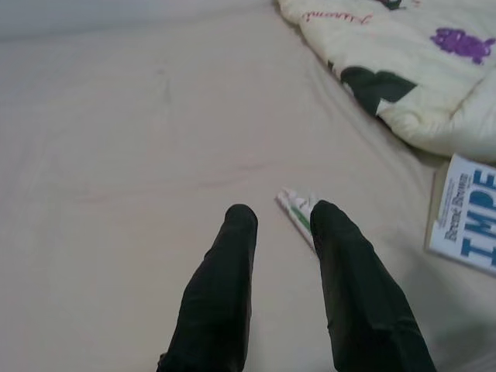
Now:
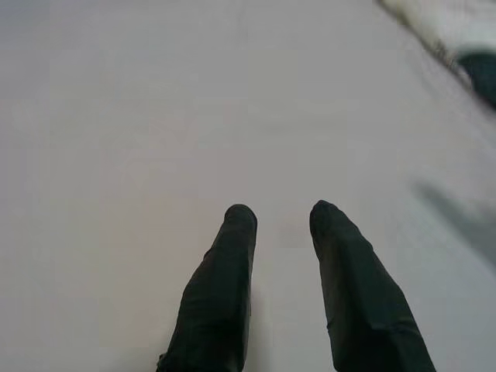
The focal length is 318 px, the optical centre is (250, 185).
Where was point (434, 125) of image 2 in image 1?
[310, 151]
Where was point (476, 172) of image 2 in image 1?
[337, 186]
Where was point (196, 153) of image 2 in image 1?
[145, 230]
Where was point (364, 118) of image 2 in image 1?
[260, 162]
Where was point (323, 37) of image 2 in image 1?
[223, 85]
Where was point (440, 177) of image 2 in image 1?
[313, 199]
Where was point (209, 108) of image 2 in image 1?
[146, 187]
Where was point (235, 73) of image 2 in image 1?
[159, 146]
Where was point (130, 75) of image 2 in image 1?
[79, 174]
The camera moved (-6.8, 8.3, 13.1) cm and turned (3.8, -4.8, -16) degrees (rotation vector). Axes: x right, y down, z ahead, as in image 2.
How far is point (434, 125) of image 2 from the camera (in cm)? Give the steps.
Same point in image 1: (310, 151)
Lens distortion: small
With the camera's turn undone = (310, 151) rotated by (-3.8, 4.8, 16) degrees = (342, 193)
Disparity in x = 342 - 434 = -92 px
Pixels from centre = 342 - 250 = 92 px
Depth = (focal length · move right - pixels from centre · move ahead) / disparity = (318 · (-6.8) - 92 · 13.1) / (-92) = (-2162.4 - 1205.2) / (-92) = -3367.6 / (-92) = 36.6 cm
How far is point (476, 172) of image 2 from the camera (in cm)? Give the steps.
Same point in image 1: (337, 186)
Lens distortion: small
With the camera's turn undone = (337, 186) rotated by (-3.8, 4.8, 16) degrees = (360, 236)
Disparity in x = 360 - 476 = -116 px
Pixels from centre = 360 - 250 = 110 px
Depth = (focal length · move right - pixels from centre · move ahead) / disparity = (318 · (-6.8) - 110 · 13.1) / (-116) = (-2162.4 - 1441) / (-116) = -3603.4 / (-116) = 31.1 cm
